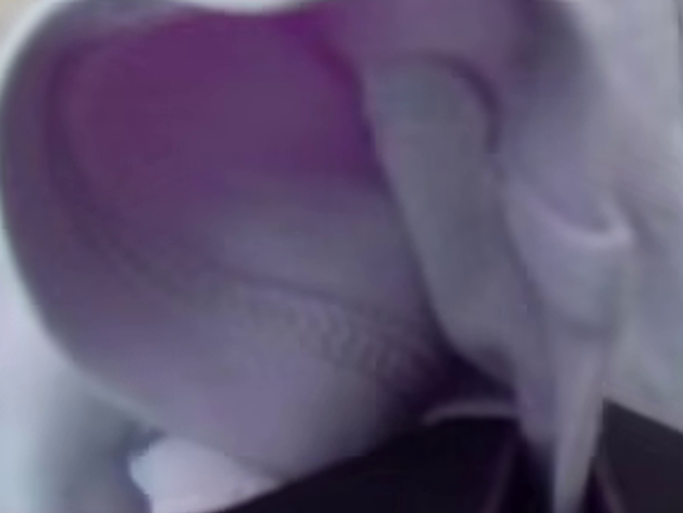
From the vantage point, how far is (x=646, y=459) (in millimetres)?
72

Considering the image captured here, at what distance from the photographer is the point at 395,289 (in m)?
0.11

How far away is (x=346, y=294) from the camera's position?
108mm

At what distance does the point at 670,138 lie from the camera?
0.13 m

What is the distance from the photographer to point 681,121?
132 millimetres

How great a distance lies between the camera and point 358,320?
108mm

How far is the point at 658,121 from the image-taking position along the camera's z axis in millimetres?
129

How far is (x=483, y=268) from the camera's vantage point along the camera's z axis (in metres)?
0.10
